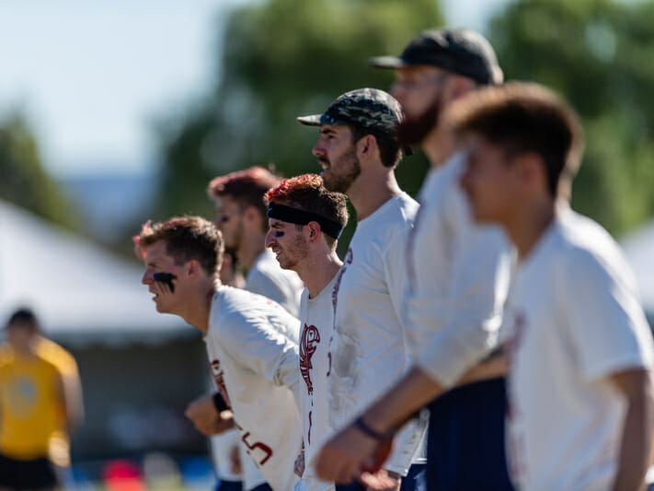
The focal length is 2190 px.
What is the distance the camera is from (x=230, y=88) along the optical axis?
65933 mm

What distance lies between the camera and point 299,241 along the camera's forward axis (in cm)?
1035

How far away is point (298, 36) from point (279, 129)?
4.28 meters

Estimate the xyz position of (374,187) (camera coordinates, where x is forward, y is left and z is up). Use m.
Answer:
(9.05, -0.20, 0.24)

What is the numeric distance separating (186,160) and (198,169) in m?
0.52

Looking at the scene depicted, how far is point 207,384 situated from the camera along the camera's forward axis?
52.2 m

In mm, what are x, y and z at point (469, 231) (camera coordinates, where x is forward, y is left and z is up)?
(6583, -429, 41)

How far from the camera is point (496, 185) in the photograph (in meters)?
5.97

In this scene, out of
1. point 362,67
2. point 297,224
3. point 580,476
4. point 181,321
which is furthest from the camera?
point 362,67

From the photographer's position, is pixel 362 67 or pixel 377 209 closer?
pixel 377 209

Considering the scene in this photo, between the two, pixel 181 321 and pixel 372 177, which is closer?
pixel 372 177

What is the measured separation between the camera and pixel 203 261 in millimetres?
11968

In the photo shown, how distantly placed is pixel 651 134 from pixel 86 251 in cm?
2078

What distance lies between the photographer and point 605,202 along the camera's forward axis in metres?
58.9

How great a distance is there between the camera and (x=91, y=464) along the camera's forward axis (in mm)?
46524

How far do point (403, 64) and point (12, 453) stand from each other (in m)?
16.5

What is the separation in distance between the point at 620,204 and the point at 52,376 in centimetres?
3735

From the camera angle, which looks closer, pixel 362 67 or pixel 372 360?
pixel 372 360

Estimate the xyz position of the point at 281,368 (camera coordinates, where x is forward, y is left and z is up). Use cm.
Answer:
(1064, 22, -60)

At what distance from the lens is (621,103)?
6167 cm

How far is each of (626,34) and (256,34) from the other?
36.3 feet

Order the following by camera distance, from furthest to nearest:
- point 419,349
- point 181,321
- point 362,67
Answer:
1. point 362,67
2. point 181,321
3. point 419,349

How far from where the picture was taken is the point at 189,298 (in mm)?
11741
